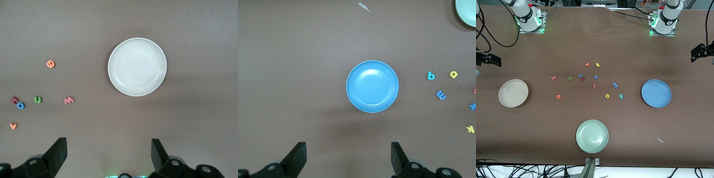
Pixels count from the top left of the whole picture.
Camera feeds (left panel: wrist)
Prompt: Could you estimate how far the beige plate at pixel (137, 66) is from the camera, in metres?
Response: About 0.502 metres.

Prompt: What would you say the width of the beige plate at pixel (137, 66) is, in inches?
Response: About 7.8 inches.

